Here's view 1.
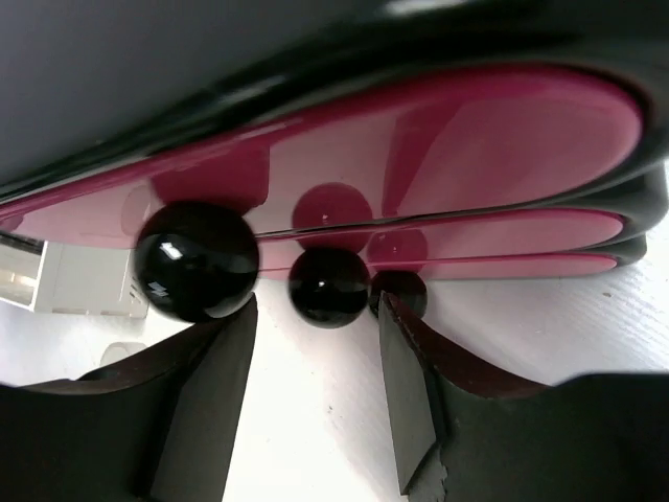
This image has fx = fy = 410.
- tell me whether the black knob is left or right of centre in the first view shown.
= left
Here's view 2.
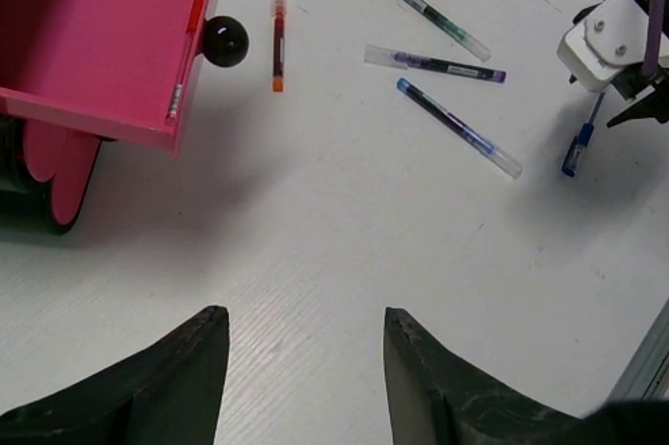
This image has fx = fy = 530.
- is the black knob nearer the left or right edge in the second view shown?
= left
